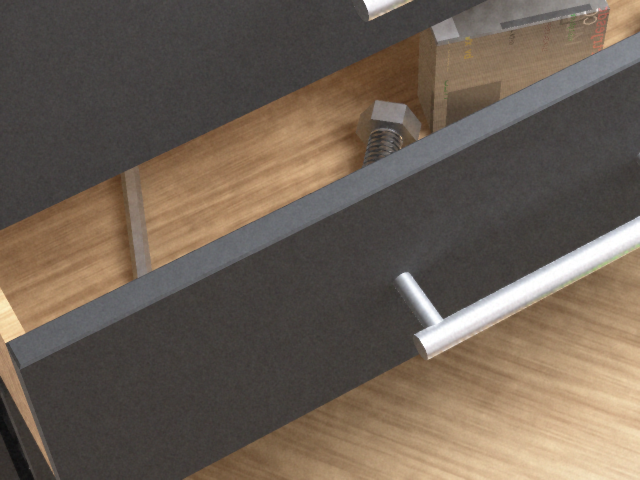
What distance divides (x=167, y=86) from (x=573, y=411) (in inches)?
16.04

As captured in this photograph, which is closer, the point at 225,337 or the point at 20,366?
the point at 20,366

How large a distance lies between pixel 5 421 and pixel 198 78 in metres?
0.36

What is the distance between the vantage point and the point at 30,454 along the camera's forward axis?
78.9 centimetres

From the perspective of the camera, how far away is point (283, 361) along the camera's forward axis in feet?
2.18

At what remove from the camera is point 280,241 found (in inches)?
23.41

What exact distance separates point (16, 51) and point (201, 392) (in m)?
0.18

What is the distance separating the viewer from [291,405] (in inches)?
27.46

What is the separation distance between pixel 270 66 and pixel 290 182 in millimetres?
190

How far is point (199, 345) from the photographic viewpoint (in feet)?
2.03

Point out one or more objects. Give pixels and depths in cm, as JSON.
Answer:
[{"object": "box", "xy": [502, 52], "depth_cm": 74.7}]

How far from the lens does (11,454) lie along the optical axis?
2.888 ft

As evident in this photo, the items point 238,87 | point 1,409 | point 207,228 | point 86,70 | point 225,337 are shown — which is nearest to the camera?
point 86,70

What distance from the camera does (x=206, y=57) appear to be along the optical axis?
1.855ft

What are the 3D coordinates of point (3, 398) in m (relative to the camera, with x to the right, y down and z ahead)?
(-0.141, 0.071, 0.751)

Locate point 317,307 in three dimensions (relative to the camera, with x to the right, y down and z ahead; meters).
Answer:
(-0.001, 0.026, 0.646)

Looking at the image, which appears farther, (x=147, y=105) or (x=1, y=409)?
(x=1, y=409)

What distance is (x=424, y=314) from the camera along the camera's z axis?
0.65 meters
